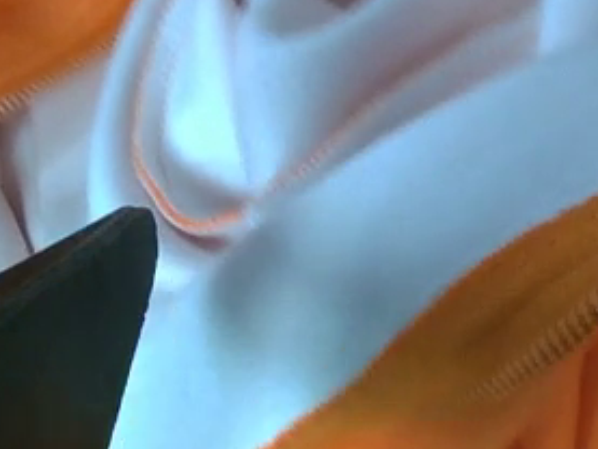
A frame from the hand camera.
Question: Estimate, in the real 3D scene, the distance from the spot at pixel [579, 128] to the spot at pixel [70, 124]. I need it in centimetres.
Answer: About 22.9 cm

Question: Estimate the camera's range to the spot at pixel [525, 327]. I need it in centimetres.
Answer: About 12.9 cm

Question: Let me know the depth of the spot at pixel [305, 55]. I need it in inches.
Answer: About 7.3 in

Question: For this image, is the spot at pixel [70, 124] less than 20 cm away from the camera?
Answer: No

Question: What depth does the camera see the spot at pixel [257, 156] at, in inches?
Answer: About 7.6 in

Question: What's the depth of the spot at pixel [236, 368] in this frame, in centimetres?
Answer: About 15.5 cm

